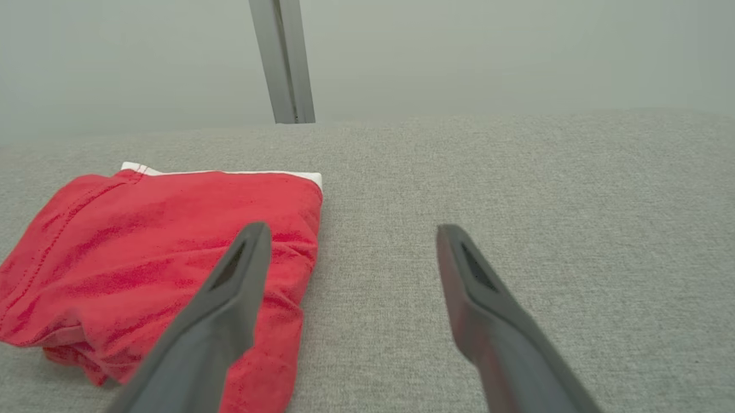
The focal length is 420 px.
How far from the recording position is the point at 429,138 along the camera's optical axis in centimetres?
39.3

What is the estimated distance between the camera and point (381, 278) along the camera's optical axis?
0.243 metres

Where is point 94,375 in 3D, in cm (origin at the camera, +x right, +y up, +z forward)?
(-13.0, -8.1, 19.0)

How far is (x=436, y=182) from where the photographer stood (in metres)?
0.320

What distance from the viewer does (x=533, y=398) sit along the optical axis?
0.217 feet

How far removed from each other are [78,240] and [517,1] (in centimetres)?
65.9

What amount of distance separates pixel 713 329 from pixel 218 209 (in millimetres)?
261

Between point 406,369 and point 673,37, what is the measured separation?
28.92 inches

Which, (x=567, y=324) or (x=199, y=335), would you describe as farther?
(x=567, y=324)

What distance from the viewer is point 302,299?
0.763ft

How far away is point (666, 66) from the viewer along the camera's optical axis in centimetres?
69.1

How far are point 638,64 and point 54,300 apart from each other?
2.671 ft

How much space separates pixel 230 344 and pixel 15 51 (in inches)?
35.32

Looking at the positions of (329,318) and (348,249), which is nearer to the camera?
(329,318)

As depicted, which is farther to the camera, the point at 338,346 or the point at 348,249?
the point at 348,249

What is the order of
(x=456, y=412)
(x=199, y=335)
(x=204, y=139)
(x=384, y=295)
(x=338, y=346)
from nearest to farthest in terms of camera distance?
(x=199, y=335) → (x=456, y=412) → (x=338, y=346) → (x=384, y=295) → (x=204, y=139)

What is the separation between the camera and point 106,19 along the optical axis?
2.143ft

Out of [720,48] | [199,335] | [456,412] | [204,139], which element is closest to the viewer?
[199,335]

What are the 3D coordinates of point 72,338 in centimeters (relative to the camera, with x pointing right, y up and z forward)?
(-12.9, -5.8, 17.4)

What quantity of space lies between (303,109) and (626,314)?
0.625 metres

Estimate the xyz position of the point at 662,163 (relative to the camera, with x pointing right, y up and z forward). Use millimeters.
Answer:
(227, 34, 336)

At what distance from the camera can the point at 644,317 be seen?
21.7 cm

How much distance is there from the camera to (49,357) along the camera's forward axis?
0.197m
